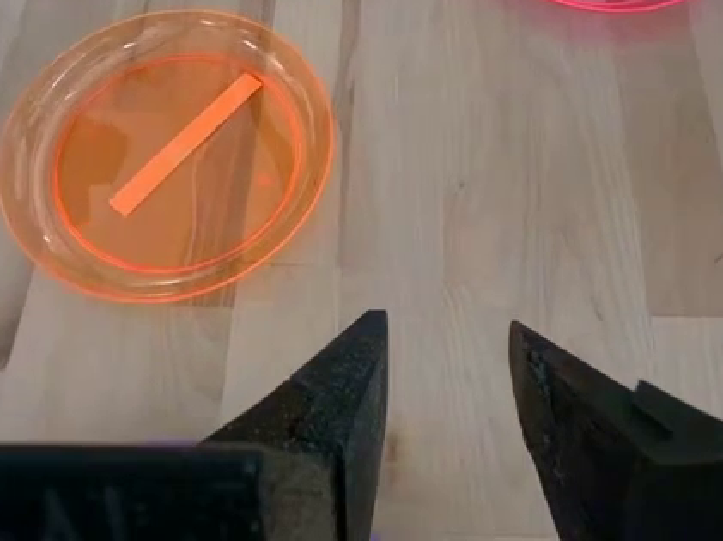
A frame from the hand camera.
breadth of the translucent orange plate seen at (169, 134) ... 16.1 cm
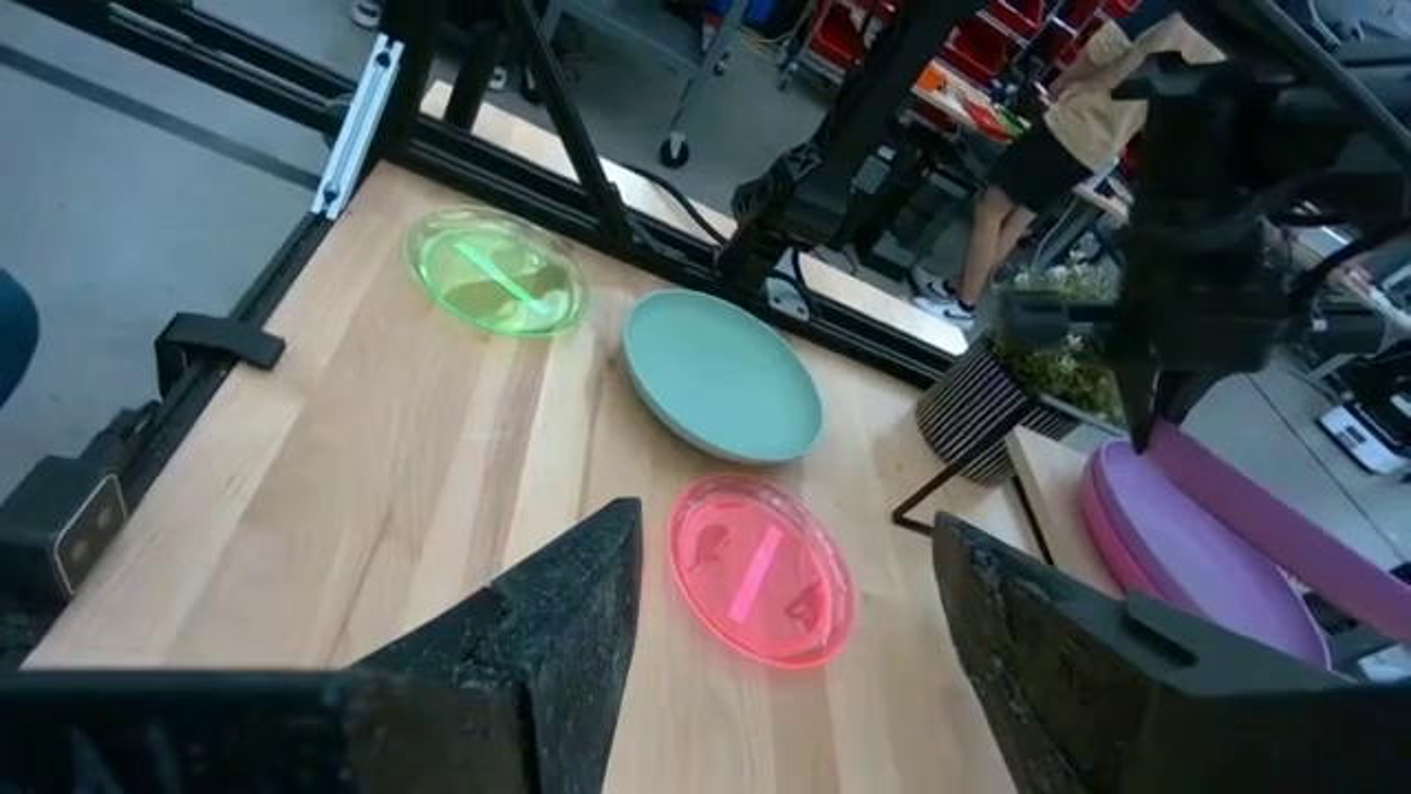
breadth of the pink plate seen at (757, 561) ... 15.8 cm
